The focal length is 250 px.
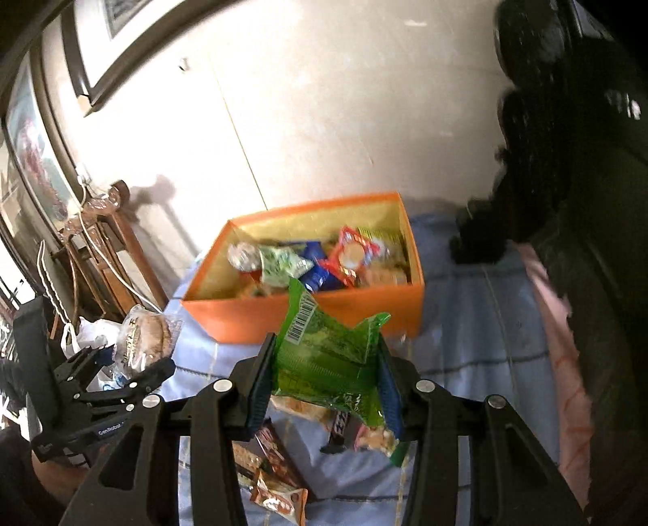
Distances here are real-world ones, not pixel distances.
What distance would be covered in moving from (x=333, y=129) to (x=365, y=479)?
506 millimetres

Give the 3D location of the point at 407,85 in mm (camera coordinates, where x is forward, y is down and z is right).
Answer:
(289, -293, 127)

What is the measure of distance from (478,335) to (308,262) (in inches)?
10.96

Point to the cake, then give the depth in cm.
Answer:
(141, 336), 18.4 cm

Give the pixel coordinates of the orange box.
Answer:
[324,307]

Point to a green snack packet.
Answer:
(324, 356)

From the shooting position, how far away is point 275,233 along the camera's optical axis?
48.5 centimetres

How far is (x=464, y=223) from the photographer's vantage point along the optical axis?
1.143 feet

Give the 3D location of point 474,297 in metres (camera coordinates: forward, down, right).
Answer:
(0.349, 0.036, 0.239)

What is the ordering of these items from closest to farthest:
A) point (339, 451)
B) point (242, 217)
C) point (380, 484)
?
point (380, 484), point (339, 451), point (242, 217)

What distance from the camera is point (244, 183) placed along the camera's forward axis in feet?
1.558

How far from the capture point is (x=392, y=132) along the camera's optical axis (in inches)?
13.99

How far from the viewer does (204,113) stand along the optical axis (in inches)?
14.16

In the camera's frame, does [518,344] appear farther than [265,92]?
No

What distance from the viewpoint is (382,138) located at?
1.203 ft

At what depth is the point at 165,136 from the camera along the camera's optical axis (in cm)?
39.8

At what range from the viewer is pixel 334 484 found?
215 millimetres

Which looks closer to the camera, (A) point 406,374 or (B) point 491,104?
(A) point 406,374

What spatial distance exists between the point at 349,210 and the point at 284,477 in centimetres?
42.6

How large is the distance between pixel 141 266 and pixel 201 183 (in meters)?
0.250
